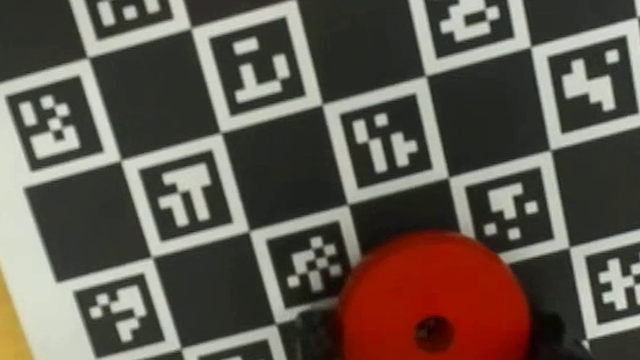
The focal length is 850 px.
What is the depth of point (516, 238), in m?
0.168
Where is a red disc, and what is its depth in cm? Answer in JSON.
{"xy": [437, 314], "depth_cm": 15.8}
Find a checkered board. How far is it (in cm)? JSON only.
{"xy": [623, 29], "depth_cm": 15.8}
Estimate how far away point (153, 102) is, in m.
0.162
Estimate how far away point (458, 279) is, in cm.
15.6
